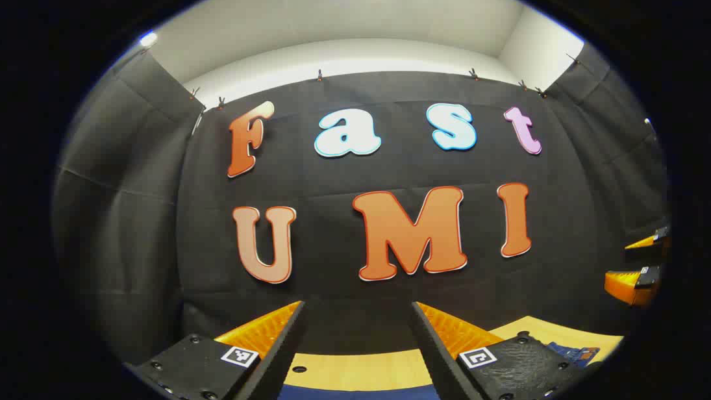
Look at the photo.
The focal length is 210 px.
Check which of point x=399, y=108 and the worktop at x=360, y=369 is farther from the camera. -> point x=399, y=108
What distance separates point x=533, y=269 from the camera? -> 0.665 m
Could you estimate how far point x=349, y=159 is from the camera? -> 0.791 m
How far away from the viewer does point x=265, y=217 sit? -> 0.768 m
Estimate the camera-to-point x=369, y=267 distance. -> 0.665 m
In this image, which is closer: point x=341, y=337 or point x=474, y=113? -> point x=341, y=337
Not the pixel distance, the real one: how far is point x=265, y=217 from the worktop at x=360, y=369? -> 0.796 m
